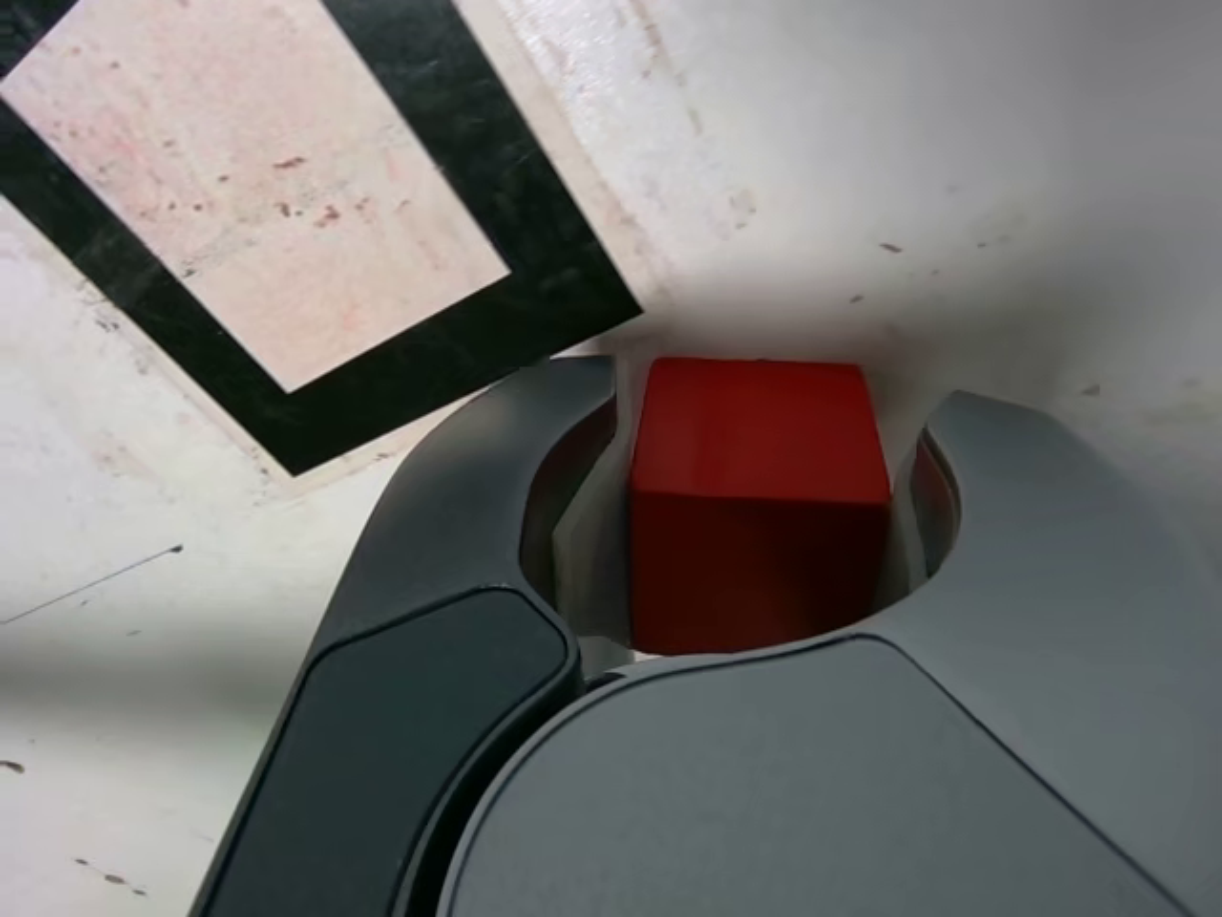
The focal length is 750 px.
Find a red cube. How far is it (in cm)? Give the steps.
Position in the image: (757, 488)
Edge pixels: (631, 507), (888, 507)
Size in pixels = 888 - 631 = 257 px
Physical size ≈ 3.8 cm
Depth = focal length * physical size / size in pixels = 750 * 3.8 / 257 = 11.1 cm
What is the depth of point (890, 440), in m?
0.148
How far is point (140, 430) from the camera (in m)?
0.176
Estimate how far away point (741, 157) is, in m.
0.118
